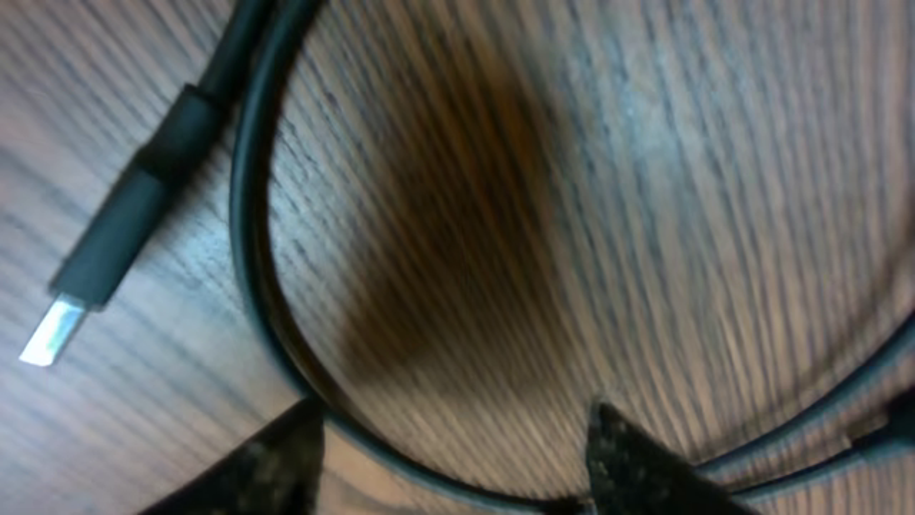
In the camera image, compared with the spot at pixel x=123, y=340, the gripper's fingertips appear lower.
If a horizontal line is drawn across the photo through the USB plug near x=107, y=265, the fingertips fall below it.
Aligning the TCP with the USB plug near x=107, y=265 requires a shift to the left.
